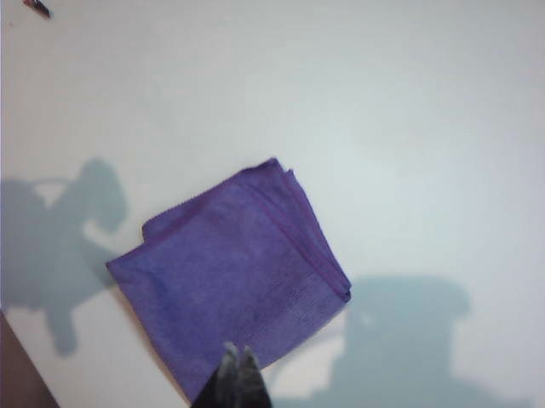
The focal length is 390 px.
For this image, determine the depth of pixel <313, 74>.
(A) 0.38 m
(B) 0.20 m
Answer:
A
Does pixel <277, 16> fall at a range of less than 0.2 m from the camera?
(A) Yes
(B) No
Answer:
B
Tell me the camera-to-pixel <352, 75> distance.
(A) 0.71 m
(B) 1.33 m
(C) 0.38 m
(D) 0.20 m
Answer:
C
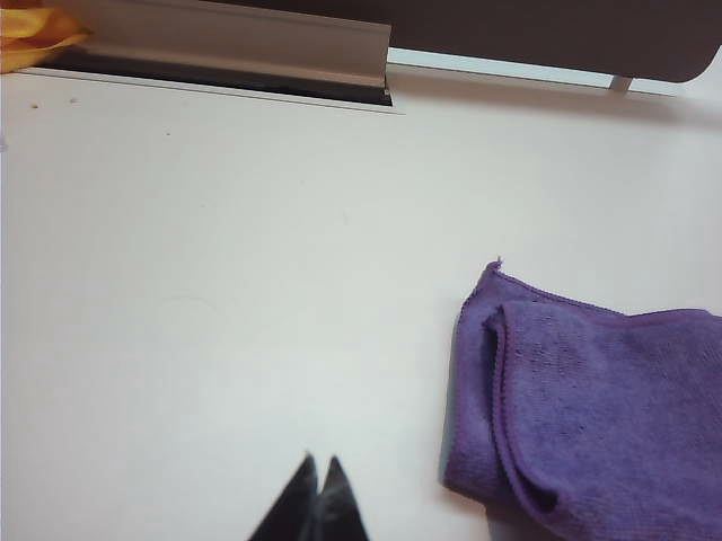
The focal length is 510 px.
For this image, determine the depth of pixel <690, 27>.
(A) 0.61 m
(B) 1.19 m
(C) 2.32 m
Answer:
A
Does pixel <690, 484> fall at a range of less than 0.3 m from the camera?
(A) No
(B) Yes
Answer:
B
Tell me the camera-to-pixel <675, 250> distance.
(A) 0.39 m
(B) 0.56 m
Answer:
A
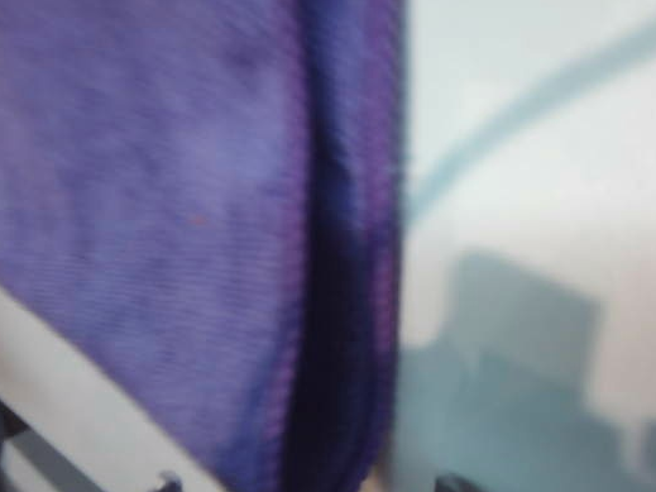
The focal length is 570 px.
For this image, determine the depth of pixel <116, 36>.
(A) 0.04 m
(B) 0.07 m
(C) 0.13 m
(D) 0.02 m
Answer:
C
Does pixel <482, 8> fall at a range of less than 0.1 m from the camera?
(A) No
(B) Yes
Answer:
B
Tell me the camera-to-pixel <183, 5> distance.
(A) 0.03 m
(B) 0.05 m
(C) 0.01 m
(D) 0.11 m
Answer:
D
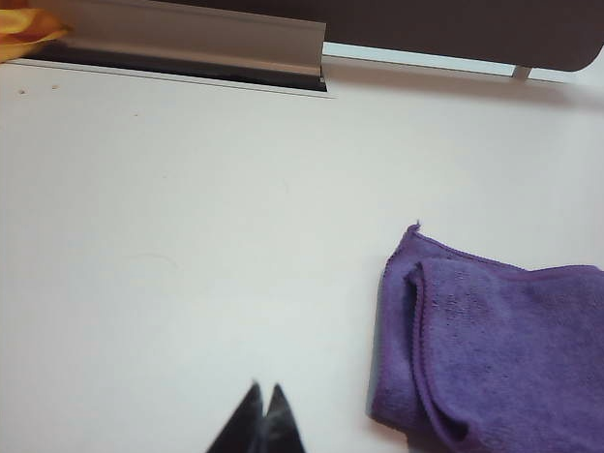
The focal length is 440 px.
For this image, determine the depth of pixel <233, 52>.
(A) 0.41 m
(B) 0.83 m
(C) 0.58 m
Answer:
C
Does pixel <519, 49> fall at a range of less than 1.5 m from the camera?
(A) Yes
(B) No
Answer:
A
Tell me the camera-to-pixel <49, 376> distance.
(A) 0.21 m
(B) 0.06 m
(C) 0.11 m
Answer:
A
